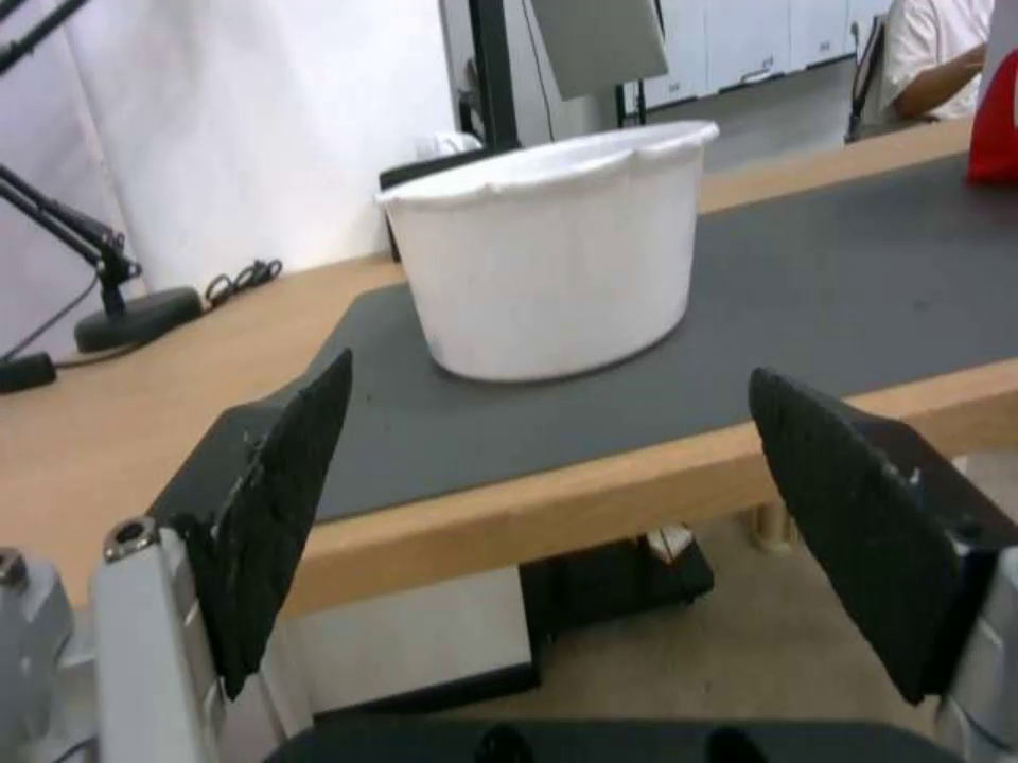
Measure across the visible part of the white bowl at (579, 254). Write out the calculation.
Actual size ≈ 18.2 cm
Opposite edges: (411, 291), (693, 230)
Apparent size = √((693 - 411)² + (291 - 230)²) = 289 px
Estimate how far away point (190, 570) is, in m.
0.076
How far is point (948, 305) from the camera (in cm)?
30.8
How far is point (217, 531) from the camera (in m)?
0.078
